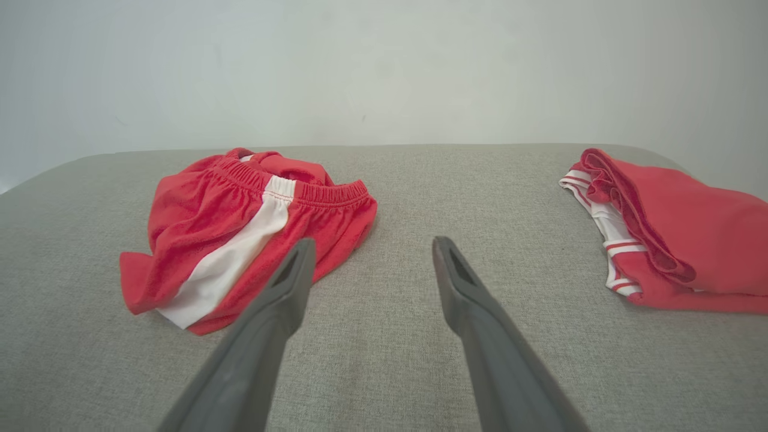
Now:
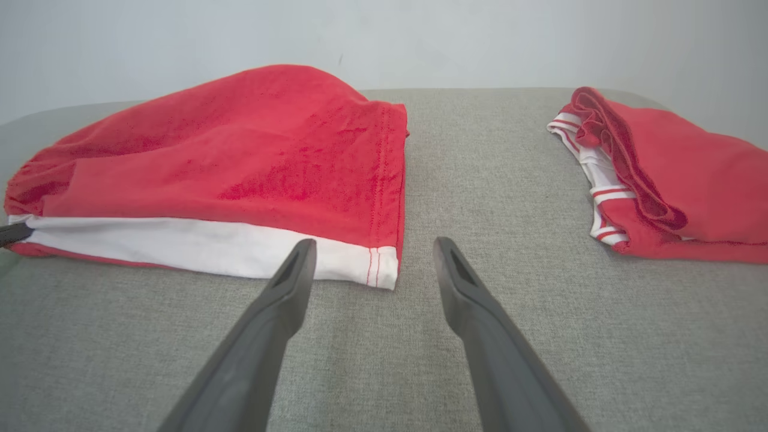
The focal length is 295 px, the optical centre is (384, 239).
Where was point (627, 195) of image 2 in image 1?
[639, 249]
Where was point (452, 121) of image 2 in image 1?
[470, 176]
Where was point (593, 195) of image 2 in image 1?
[606, 248]
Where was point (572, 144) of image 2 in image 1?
[584, 199]
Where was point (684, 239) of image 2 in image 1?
[696, 290]
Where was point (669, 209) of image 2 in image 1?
[678, 262]
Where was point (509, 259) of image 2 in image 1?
[530, 308]
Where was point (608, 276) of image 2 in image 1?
[625, 326]
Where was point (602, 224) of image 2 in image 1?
[617, 276]
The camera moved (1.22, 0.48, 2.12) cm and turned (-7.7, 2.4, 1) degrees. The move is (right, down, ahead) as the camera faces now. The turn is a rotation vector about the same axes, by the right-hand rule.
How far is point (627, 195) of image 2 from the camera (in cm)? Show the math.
Same point in image 1: (639, 249)
Lens distortion: small
Without the rotation = (639, 249) rotated by (7.7, -2.4, -1) degrees = (619, 205)
Parallax in y = 205 - 195 = 10 px
Pixels from centre = 205 - 239 = -34 px
Depth = (focal length * move down - pixels from centre * move ahead) / parallax = (295 * 0.48 - (-34) * 2.12) / 10 = (141.6 - (-72.08)) / 10 = 213.68 / 10 = 21.4 cm
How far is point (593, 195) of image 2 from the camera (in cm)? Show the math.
Same point in image 1: (606, 248)
Lens distortion: small
Without the rotation = (606, 248) rotated by (7.7, -2.4, -1) degrees = (588, 205)
Parallax in y = 205 - 195 = 10 px
Pixels from centre = 205 - 239 = -34 px
Depth = (focal length * move down - pixels from centre * move ahead) / parallax = (295 * 0.48 - (-34) * 2.12) / 10 = (141.6 - (-72.08)) / 10 = 213.68 / 10 = 21.4 cm
